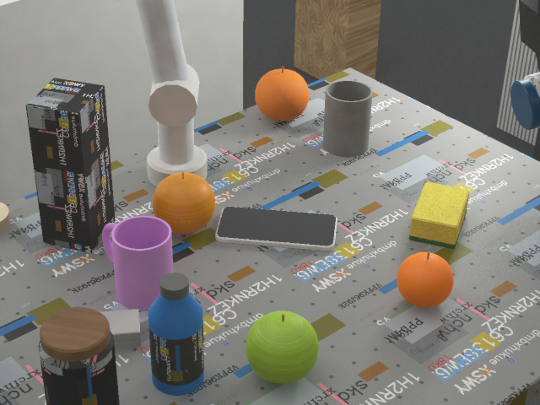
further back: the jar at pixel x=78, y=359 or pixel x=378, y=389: pixel x=378, y=389
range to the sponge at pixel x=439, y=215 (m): 1.36
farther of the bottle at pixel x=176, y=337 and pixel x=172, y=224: pixel x=172, y=224
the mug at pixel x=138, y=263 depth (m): 1.20
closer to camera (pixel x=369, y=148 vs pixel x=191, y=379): pixel x=191, y=379
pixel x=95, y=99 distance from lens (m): 1.27
